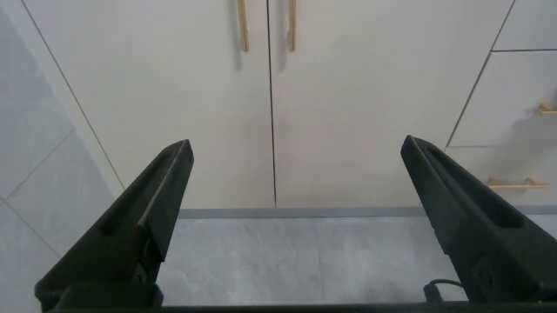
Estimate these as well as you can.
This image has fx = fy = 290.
Judging by depth only, is the spot at pixel (209, 290) nearer to the viewer than the spot at pixel (453, 32)?
Answer:
no
Where along the depth axis is the cabinet doors at (270, 87), counting from the camera (centimeters)?
Answer:
Along the camera's viewing axis, the cabinet doors at (270, 87) is 56.7 centimeters out.
What's the distance between the spot at pixel (540, 187) and the cabinet doors at (270, 87) (centimeters)?
Answer:
The straight-line distance between the spot at pixel (540, 187) and the cabinet doors at (270, 87) is 81.3 centimeters.
If you measured straight from the spot at pixel (280, 210) to the spot at pixel (275, 116) with a ruler, what would you get (centimeters)?
Answer:
The distance from the spot at pixel (280, 210) to the spot at pixel (275, 116) is 36.8 centimeters.
